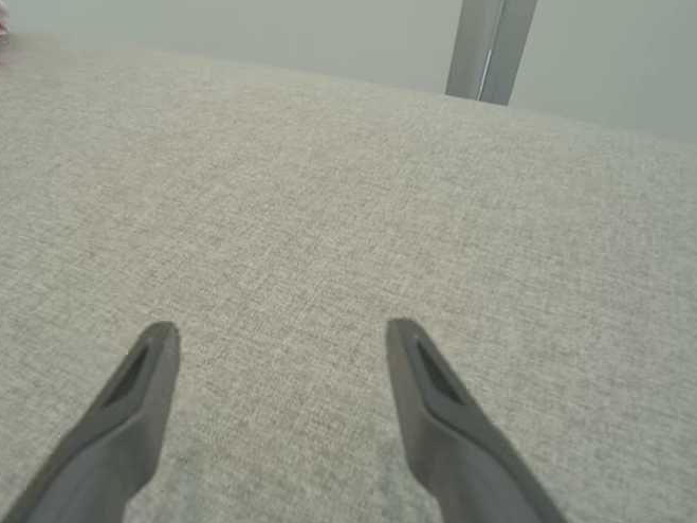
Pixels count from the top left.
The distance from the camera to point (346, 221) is 19.5 centimeters.
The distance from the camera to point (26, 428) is 11.7 centimeters.
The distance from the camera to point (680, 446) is 13.6 centimeters.
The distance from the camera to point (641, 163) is 26.0 centimeters.
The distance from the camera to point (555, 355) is 15.4 centimeters.
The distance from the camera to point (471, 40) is 59.7 centimeters.
